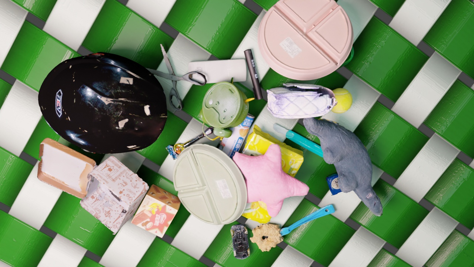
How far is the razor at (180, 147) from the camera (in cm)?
91.8
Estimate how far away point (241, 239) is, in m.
0.964
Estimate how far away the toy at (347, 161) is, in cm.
88.4
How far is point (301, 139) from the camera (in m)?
0.923
